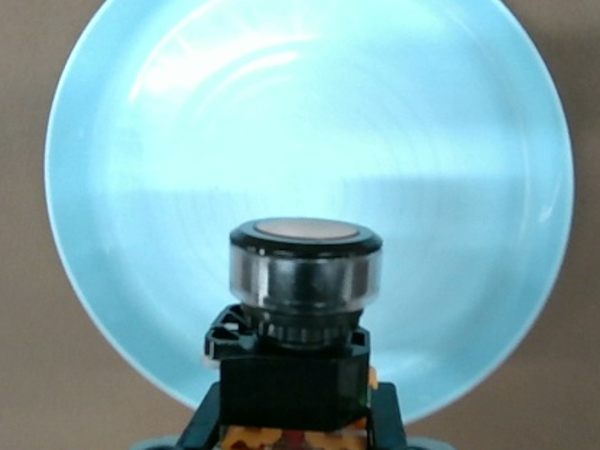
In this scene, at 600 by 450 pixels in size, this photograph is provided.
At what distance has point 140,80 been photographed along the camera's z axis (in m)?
0.20

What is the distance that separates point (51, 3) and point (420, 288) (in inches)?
6.83

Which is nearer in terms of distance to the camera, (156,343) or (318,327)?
(318,327)

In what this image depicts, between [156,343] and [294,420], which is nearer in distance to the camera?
[294,420]

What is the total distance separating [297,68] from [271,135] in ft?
0.08

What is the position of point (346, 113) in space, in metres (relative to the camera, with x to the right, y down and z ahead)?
(0.017, -0.039, 0.198)

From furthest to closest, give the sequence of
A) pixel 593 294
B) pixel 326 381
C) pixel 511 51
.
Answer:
pixel 593 294
pixel 511 51
pixel 326 381

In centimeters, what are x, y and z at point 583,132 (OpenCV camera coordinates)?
(10.2, -3.3, 19.4)

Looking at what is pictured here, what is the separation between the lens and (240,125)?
205mm

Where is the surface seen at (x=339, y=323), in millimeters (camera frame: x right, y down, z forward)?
(8, 21, 120)

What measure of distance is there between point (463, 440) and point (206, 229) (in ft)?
0.46

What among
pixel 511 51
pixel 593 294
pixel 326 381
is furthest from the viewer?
pixel 593 294

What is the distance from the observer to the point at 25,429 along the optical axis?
26.6 cm

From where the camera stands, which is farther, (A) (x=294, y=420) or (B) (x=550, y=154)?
(B) (x=550, y=154)

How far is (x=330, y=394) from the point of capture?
0.12m

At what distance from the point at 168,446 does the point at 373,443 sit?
46 mm

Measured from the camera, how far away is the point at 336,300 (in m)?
0.12

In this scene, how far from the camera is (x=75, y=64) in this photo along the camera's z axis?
0.20 metres

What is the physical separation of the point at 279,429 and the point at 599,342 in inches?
6.07

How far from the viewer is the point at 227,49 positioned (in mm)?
198

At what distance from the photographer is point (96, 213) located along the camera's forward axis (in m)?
0.22

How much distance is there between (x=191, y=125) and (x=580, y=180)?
0.14 meters

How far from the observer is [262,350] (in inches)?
4.72
